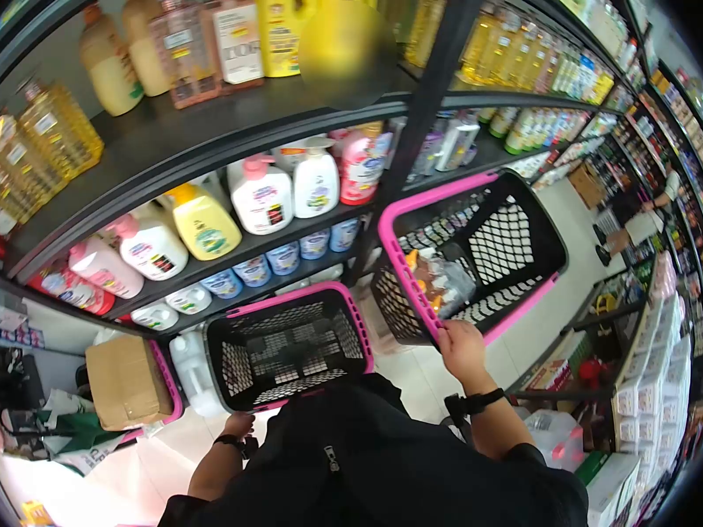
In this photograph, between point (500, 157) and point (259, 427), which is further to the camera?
point (500, 157)

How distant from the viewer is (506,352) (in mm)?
1405

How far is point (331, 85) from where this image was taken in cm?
38.6

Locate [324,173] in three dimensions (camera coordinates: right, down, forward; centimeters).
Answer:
(-5.3, -18.2, 52.6)

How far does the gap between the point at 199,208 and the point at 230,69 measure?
9.85 inches

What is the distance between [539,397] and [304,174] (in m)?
1.64

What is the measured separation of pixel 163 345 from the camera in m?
0.82

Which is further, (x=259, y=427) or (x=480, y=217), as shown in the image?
(x=480, y=217)

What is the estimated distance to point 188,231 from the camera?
446mm

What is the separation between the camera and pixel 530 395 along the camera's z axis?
1166mm

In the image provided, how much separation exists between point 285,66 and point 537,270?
2.866 ft

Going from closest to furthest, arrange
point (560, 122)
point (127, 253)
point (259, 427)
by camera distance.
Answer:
1. point (127, 253)
2. point (259, 427)
3. point (560, 122)

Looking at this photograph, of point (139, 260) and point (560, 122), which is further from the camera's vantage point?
point (560, 122)

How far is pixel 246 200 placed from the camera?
486mm

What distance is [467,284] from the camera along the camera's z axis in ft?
3.31

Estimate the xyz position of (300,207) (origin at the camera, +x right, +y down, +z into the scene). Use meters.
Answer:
(-0.116, -0.127, 0.602)

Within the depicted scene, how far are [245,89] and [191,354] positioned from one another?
0.89m

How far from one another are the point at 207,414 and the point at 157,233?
0.68 metres

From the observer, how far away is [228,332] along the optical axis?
98.5 cm

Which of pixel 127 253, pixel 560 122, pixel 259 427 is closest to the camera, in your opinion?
pixel 127 253

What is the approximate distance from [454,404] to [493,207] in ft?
2.19

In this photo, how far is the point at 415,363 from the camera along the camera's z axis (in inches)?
54.30

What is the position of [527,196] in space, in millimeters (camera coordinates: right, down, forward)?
(571, -209, 717)
